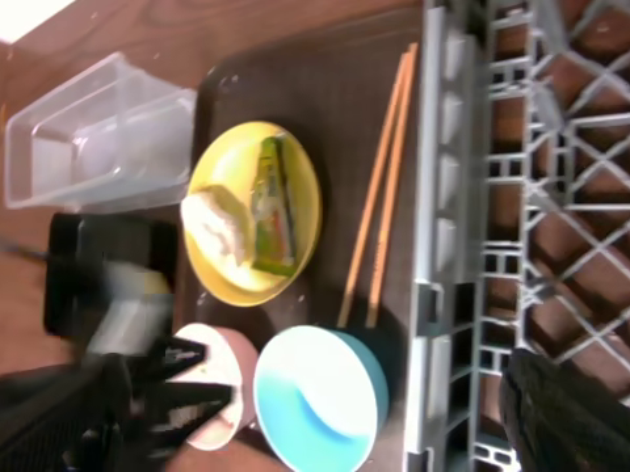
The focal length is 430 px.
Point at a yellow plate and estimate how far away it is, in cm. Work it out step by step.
Position in the image: (240, 286)
Opposite edges: (253, 122), (253, 304)
Size in pixels = 304 - 122 = 182 px
Real size ≈ 18.5 cm
Depth = focal length · real size / size in pixels = 430 · 18.5 / 182 = 43.7 cm
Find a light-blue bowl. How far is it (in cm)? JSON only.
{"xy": [319, 378], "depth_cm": 38.3}
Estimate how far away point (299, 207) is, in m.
0.41
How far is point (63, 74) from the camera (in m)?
0.75
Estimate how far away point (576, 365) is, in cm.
27.0
